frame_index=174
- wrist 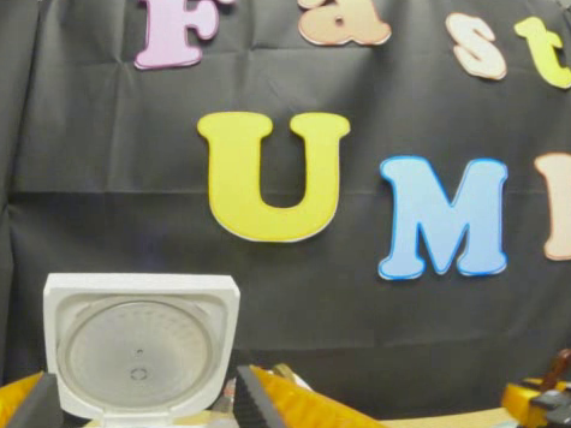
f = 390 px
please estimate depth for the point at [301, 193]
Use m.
0.914 m.
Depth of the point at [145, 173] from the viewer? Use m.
0.902 m.
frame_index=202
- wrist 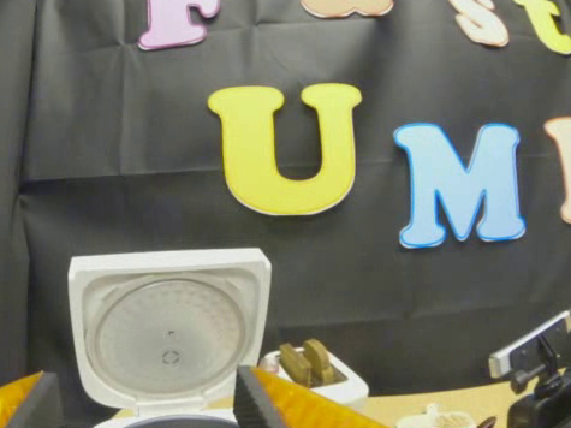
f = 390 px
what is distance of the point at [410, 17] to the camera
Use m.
0.907 m.
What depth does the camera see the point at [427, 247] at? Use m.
0.899 m.
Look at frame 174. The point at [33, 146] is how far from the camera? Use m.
0.883 m.
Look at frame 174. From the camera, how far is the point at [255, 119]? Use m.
0.915 m.
